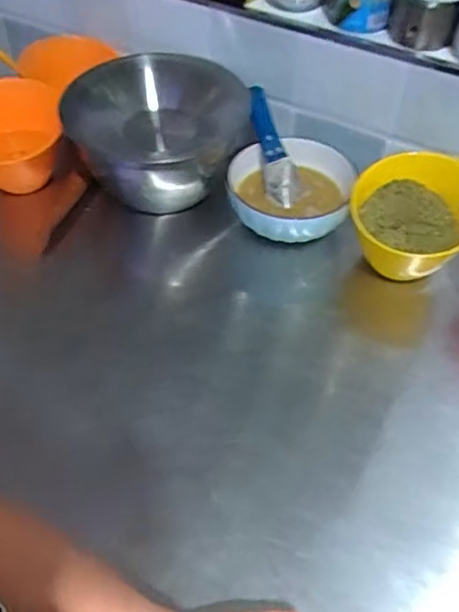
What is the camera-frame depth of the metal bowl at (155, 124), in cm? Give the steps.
Edge pixels: (62, 130), (251, 130)
Real size parallel to the image plane ≈ 28.0 cm
Size in pixels = 251 - 62 = 189 px
Focal length ≈ 590 px
Distance = focal length · real size / size in pixels = 590 · 28.0 / 189 = 87.4 cm
